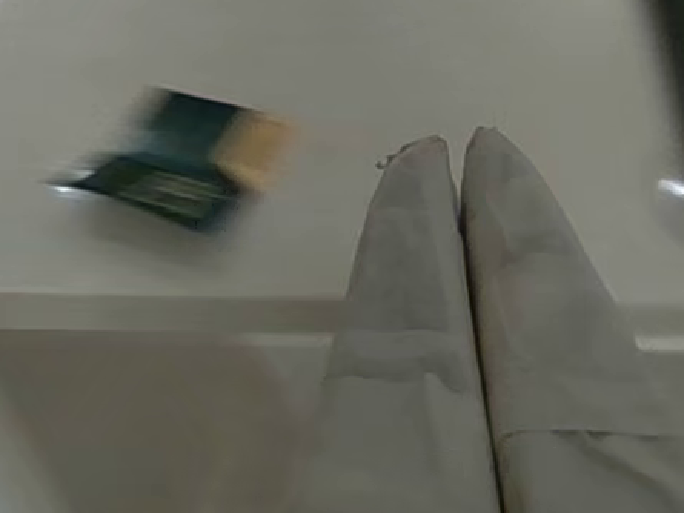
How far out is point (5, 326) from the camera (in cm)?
59.8

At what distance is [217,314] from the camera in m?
0.575

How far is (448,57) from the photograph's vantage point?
68.9 centimetres

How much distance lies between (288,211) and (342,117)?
8.7 cm

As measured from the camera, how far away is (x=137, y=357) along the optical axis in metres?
0.684

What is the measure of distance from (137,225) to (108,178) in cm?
3.2

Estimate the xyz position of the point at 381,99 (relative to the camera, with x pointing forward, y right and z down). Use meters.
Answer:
(0.664, 0.028, -0.105)

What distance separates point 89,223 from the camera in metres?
0.602

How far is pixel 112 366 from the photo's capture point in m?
0.690

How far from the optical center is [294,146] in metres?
0.638

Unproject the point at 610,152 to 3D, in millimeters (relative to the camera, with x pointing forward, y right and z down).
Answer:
(629, 171, -66)

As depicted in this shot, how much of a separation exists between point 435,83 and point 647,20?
168 mm

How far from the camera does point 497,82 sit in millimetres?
673

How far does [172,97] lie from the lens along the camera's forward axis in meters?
0.664

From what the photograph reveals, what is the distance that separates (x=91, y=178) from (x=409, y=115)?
207 mm

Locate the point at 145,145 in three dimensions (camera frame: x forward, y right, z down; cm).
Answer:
(63.5, -12.3, -7.1)
